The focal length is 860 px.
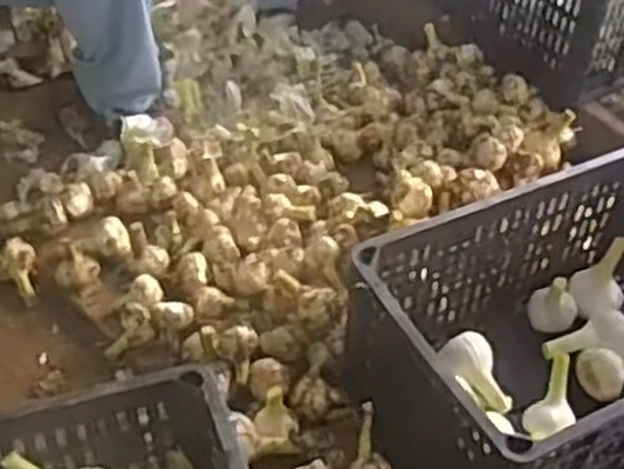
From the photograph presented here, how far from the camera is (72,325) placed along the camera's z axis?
118.7 centimetres

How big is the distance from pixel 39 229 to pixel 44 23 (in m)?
0.568

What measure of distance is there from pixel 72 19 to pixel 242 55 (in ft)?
1.083

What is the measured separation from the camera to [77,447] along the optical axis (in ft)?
2.708

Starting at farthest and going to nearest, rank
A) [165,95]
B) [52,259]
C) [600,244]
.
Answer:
[165,95], [52,259], [600,244]

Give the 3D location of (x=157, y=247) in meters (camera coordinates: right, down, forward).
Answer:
(-0.218, 0.018, 1.245)

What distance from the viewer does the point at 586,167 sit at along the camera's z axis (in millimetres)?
1079

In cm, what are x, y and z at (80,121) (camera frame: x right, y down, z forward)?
(-39.6, -19.4, 152.0)

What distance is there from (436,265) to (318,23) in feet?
2.847

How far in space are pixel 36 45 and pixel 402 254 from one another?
98.2 centimetres

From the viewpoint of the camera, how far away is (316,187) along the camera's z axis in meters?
1.306

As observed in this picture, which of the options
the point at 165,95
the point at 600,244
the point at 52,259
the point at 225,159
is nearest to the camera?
the point at 600,244

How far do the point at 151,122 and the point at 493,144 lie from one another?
1.815ft

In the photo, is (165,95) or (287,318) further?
(165,95)

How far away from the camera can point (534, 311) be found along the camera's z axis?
108.8 centimetres

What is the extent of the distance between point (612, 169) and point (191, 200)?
23.90 inches

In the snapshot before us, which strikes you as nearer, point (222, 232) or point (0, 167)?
point (222, 232)

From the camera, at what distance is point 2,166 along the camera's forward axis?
1.438m

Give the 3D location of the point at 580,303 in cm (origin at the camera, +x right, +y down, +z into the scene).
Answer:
(34.7, 9.0, 108.8)

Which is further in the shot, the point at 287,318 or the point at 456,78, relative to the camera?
the point at 456,78

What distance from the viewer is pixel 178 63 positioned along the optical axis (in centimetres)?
157.1

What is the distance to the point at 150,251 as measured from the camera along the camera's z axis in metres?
1.238

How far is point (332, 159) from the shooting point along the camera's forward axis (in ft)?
4.505
